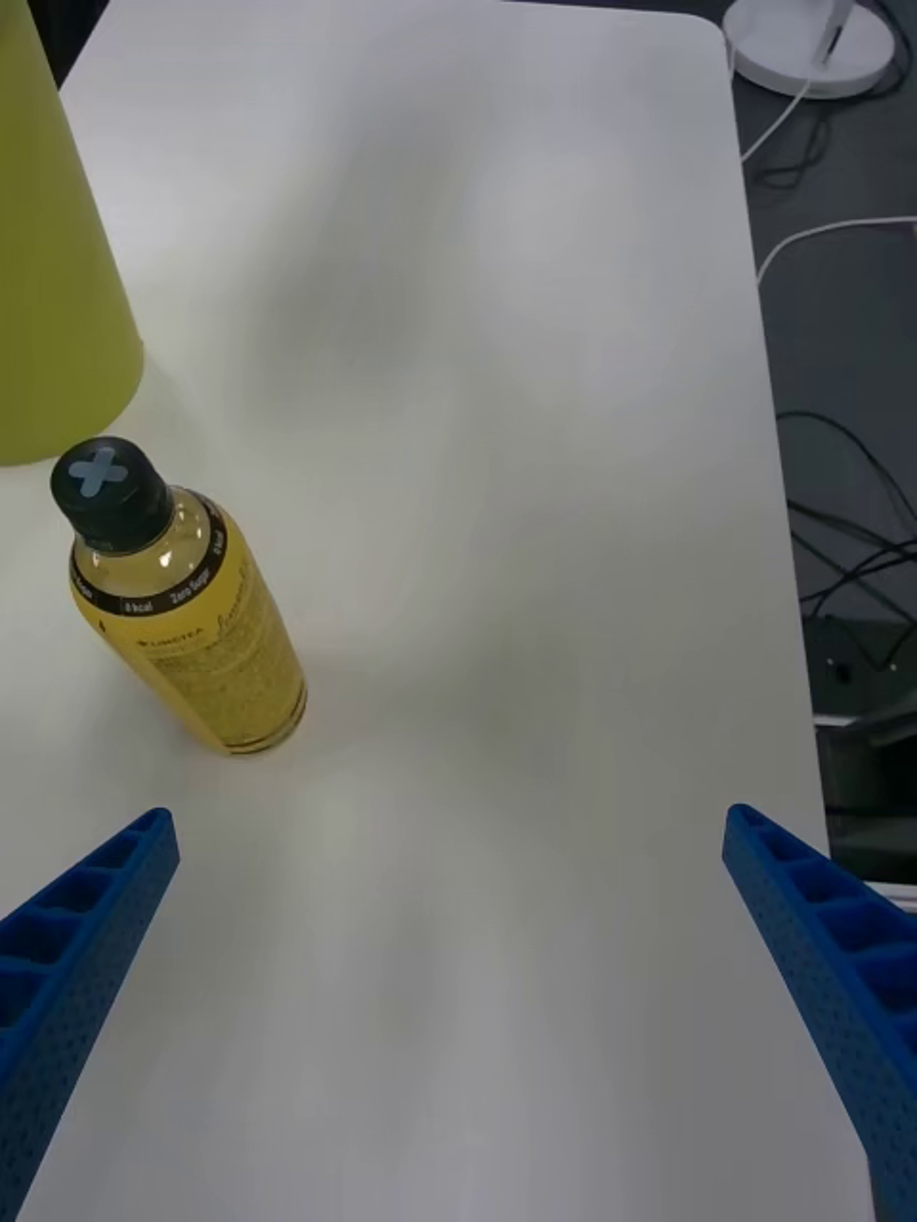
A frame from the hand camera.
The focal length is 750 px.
- Pushing the plastic bottle at (180, 592) from its left side in the image, would it travel toward the middle or the edge of the photo?
= the middle
- For someone facing the lens head-on, which arm, left or right, would have to reach across their body to touch the plastic bottle at (180, 592)?
= left
